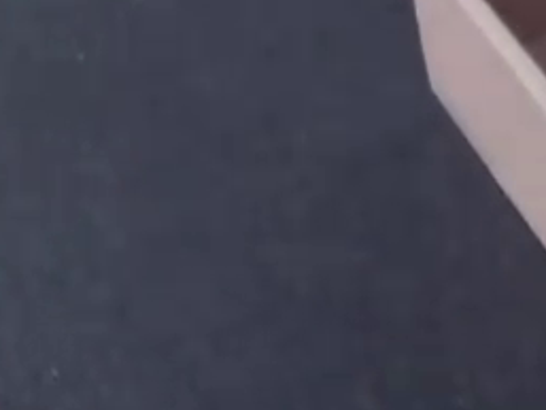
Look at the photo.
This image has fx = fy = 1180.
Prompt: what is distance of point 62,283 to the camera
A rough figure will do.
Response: Roughly 40 cm.

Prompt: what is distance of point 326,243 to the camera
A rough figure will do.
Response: Roughly 39 cm.

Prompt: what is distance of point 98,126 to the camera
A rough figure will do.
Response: Roughly 43 cm.

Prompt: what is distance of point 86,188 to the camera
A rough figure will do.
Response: Roughly 41 cm.

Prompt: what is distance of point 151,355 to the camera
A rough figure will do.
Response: Roughly 38 cm.

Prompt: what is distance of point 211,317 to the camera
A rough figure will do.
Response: Roughly 39 cm.

